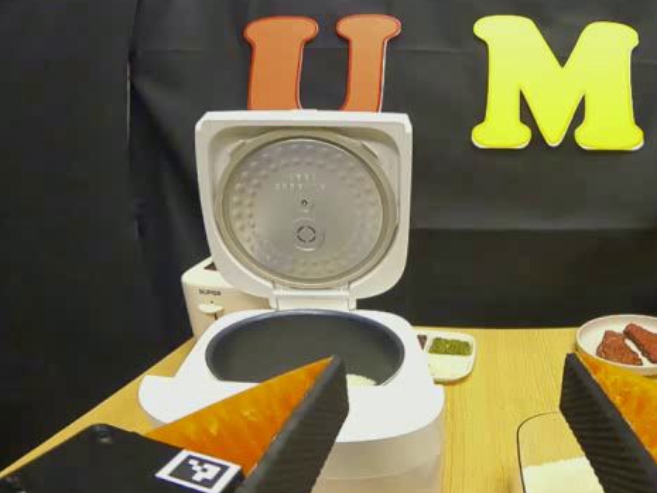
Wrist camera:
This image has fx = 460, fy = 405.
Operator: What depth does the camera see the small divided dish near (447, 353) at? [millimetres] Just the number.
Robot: 638
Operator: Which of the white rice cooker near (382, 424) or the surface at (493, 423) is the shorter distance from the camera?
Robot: white rice cooker near (382, 424)
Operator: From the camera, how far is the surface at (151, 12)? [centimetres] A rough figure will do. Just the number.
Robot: 79
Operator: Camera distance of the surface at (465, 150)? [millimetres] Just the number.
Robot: 762
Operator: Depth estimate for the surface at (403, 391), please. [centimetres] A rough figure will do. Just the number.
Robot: 30
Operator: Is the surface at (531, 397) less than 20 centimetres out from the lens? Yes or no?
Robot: no
